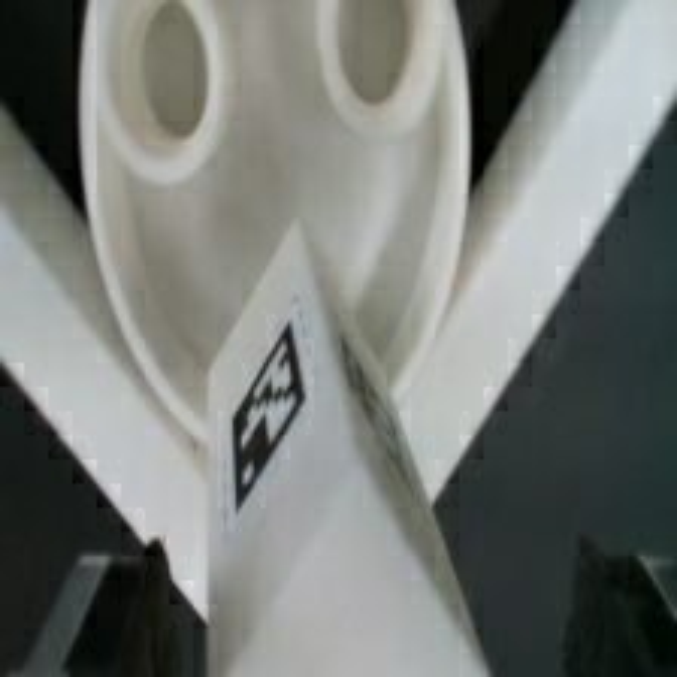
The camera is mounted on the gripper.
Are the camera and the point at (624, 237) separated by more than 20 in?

no

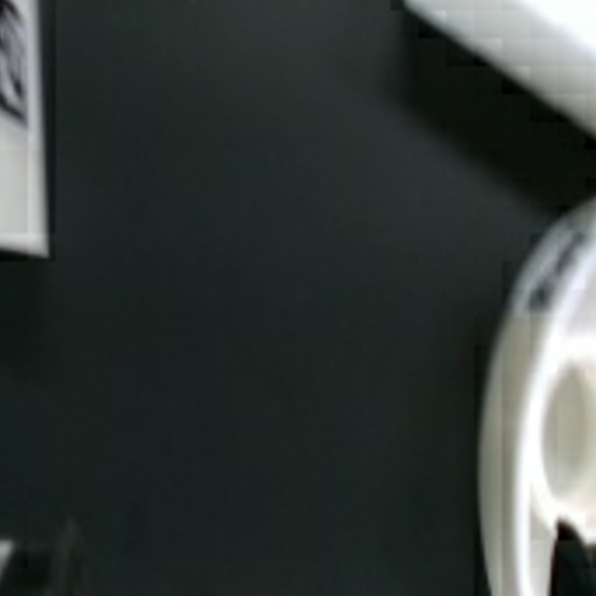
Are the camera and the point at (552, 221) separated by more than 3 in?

yes

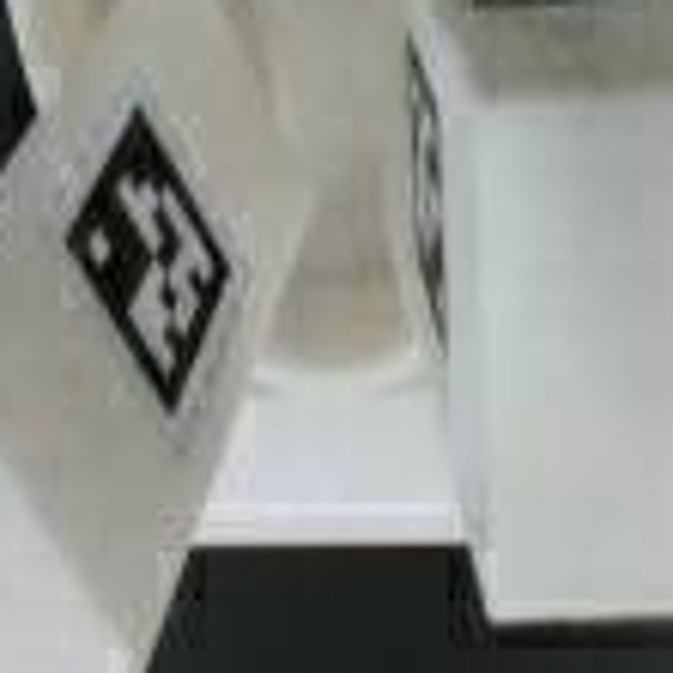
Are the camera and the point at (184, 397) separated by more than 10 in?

no

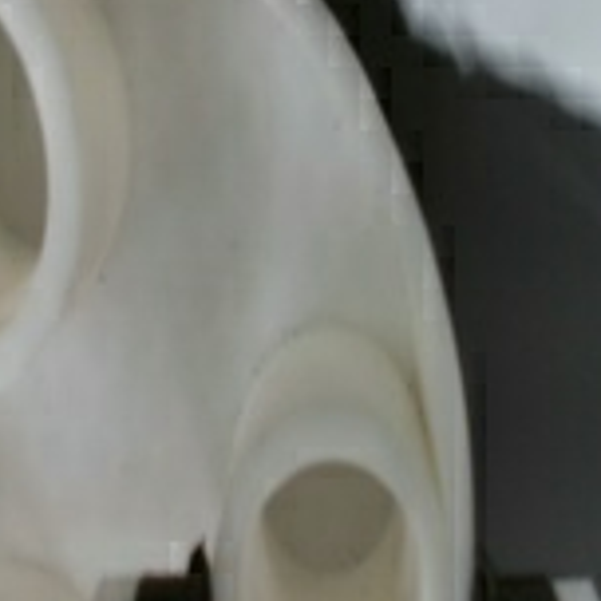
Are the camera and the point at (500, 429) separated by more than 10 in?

no

